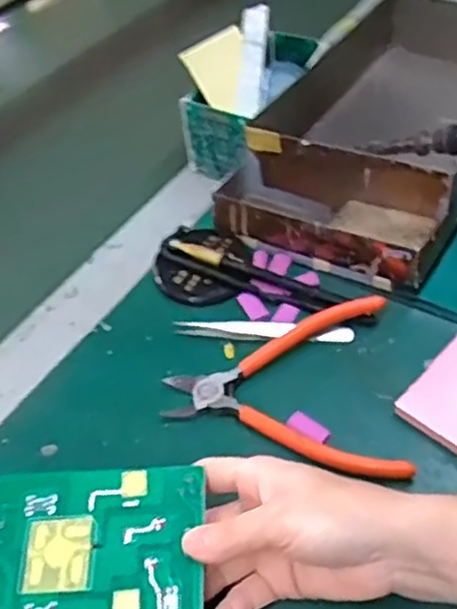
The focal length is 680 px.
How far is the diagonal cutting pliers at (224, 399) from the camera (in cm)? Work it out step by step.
Opposite edges: (164, 380), (415, 472)
Actual size parallel to the image plane ≈ 16.0 cm
Size in pixels = √((415 - 164)² + (472 - 380)²) = 267 px
Depth = focal length × actual size / size in pixels = 680 × 16.0 / 267 = 40.7 cm
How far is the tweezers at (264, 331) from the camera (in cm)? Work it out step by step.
Opposite edges: (177, 328), (354, 334)
Actual size parallel to the image plane ≈ 11.5 cm
Size in pixels = √((354 - 177)² + (334 - 328)²) = 177 px
Depth = focal length × actual size / size in pixels = 680 × 11.5 / 177 = 44.2 cm
